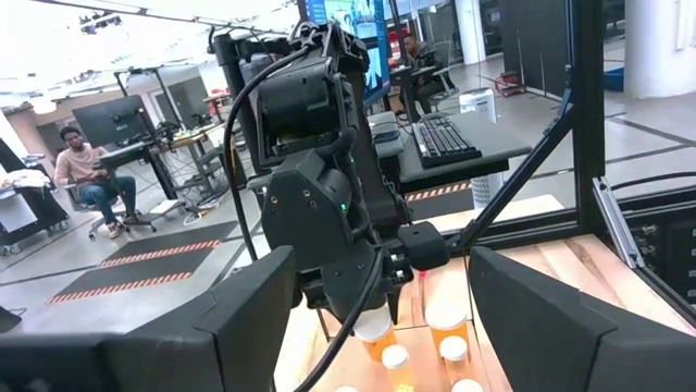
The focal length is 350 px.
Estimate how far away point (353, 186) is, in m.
0.309
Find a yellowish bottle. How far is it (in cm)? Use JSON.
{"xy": [373, 328], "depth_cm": 38.7}
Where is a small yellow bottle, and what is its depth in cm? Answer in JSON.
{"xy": [452, 346], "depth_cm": 35.2}
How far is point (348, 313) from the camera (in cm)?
29.5
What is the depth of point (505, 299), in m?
0.085
